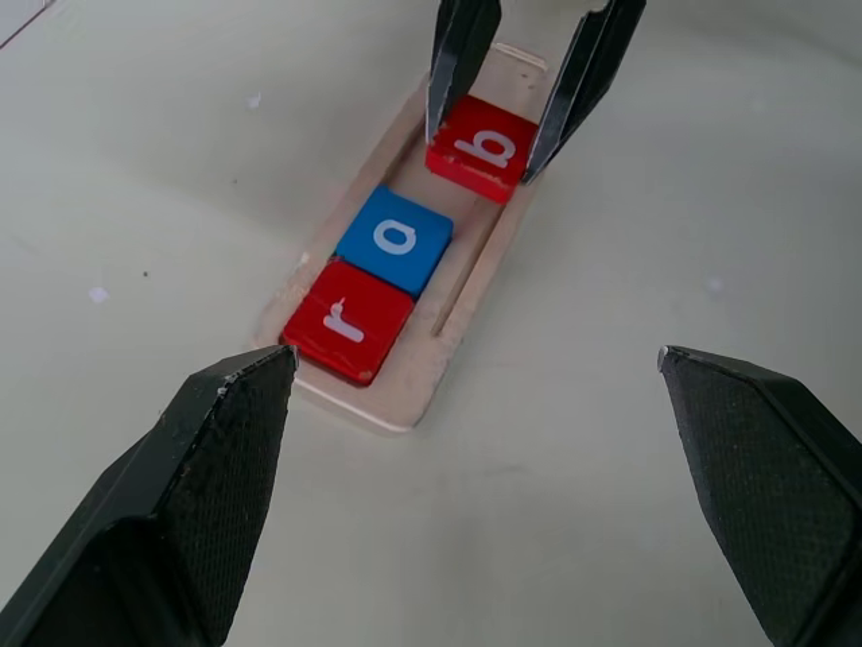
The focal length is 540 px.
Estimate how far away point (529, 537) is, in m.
0.15
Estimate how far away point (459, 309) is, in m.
0.18
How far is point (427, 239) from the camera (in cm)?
18.4
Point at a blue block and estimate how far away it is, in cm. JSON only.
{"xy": [396, 239], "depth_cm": 18.3}
